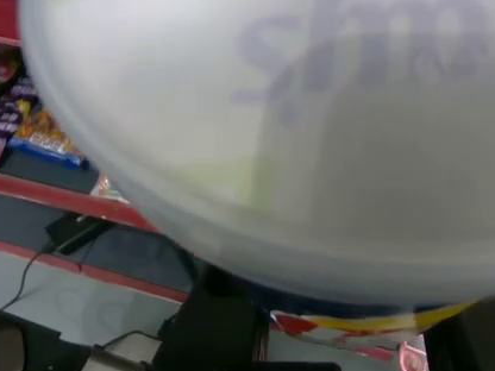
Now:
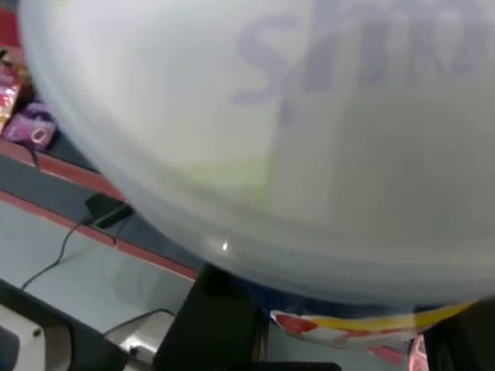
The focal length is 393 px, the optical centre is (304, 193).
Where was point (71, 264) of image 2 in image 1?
[34, 297]
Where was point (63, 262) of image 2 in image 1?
[24, 296]
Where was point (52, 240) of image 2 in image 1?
[12, 275]
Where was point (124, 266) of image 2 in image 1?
[92, 294]
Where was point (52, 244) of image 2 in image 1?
[12, 278]
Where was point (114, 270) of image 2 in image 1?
[82, 298]
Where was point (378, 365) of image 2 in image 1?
[369, 365]
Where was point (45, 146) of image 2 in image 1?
out of view
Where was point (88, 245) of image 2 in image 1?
[51, 275]
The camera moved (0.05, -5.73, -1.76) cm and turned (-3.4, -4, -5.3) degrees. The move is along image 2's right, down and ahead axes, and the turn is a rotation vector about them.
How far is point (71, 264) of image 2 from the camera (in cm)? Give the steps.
Match in image 1: (34, 297)
Lens distortion: small
Without the rotation = (34, 297) rotated by (3.4, 4, 5.3) degrees = (69, 246)
Parallax in y = 246 - 264 = -18 px
Pixels from centre = 246 - 193 = 53 px
Depth = (focal length * move down - pixels from centre * move ahead) / parallax = (393 * (-5.73) - 53 * (-1.76)) / (-18) = (-2251.89 - (-93.28)) / (-18) = -2158.61 / (-18) = 119.9 cm
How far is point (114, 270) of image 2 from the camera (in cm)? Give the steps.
Match in image 1: (82, 298)
Lens distortion: small
Without the rotation = (82, 298) rotated by (3.4, 4, 5.3) degrees = (112, 252)
Parallax in y = 252 - 270 = -18 px
Pixels from centre = 252 - 193 = 59 px
Depth = (focal length * move down - pixels from centre * move ahead) / parallax = (393 * (-5.73) - 59 * (-1.76)) / (-18) = (-2251.89 - (-103.84)) / (-18) = -2148.05 / (-18) = 119.3 cm
